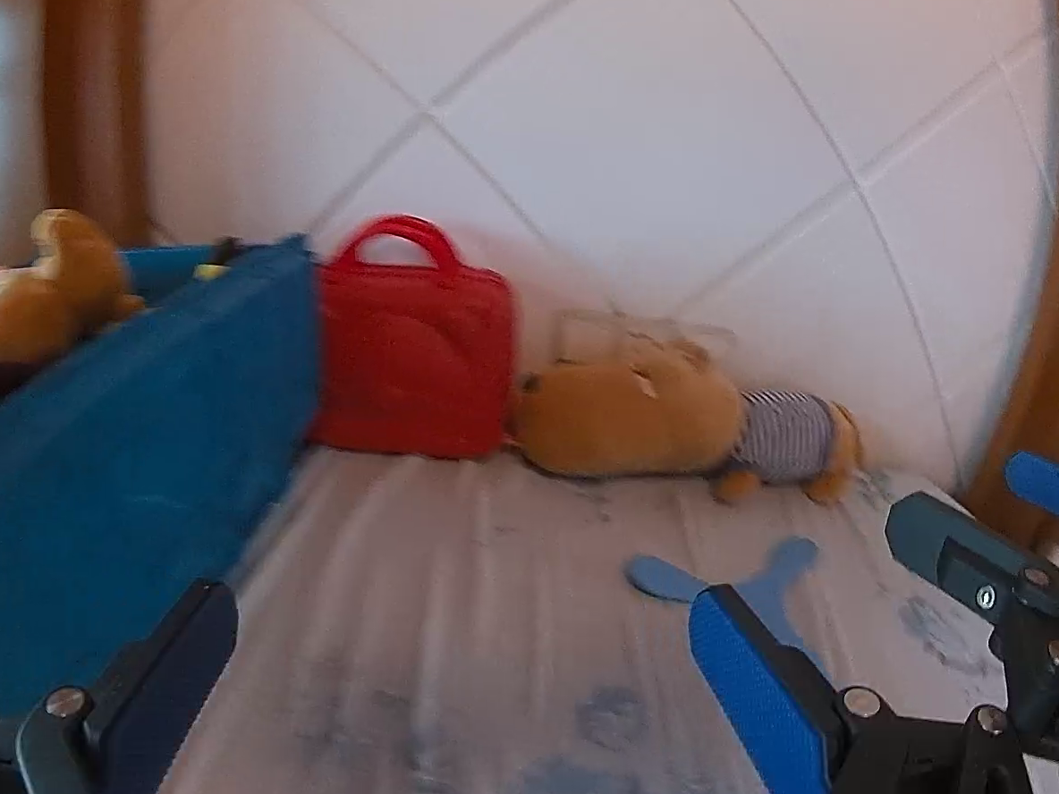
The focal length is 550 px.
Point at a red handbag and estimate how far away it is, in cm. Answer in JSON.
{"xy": [417, 344], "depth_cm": 59.7}
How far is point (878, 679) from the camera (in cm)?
37.8
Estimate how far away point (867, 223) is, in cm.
57.7
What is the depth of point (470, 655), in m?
0.450
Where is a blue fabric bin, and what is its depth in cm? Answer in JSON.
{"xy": [39, 546], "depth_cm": 21.1}
